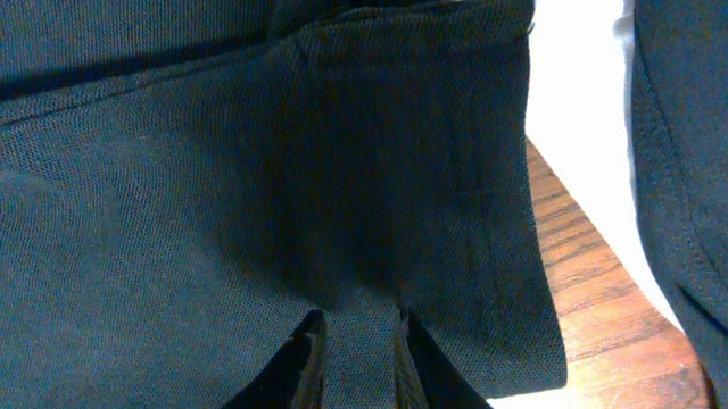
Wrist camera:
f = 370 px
Question: What's the depth of the spot at (x=356, y=210) in this frame?
Answer: 9.7 cm

Question: Tell me the distance from the viewpoint to the spot at (x=288, y=67).
Answer: 8.6 cm

Question: distance camera the spot at (x=270, y=289)
Answer: 10.4 cm

Question: how far between the spot at (x=356, y=210) and the spot at (x=270, y=289)
Answer: 3.4 cm

Question: What is the depth value of the spot at (x=555, y=359)?
Answer: 10.3 cm

Question: i need the depth for the spot at (x=536, y=16)
Answer: 8.2 cm

